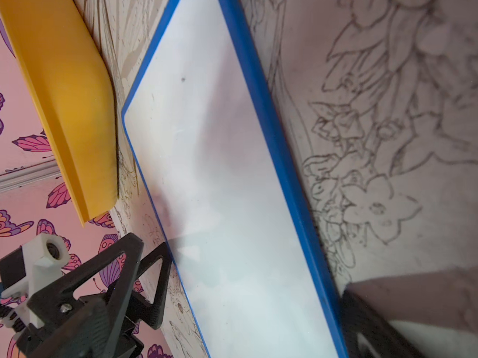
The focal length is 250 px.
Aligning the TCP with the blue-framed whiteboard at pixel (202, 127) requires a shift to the left.
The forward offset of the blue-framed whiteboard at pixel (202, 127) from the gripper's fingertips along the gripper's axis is 3 inches.
